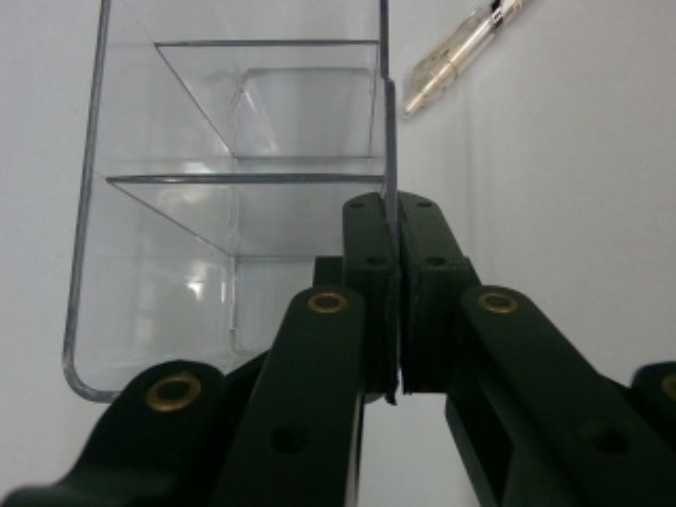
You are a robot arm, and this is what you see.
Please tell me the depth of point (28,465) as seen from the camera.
0.187 m.
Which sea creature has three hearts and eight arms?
An octopus
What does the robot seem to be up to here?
Gripping or moving a container
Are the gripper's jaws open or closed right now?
Closed on a thin wall
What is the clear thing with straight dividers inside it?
A clear plastic organizer
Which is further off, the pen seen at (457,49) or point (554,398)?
The pen seen at (457,49).
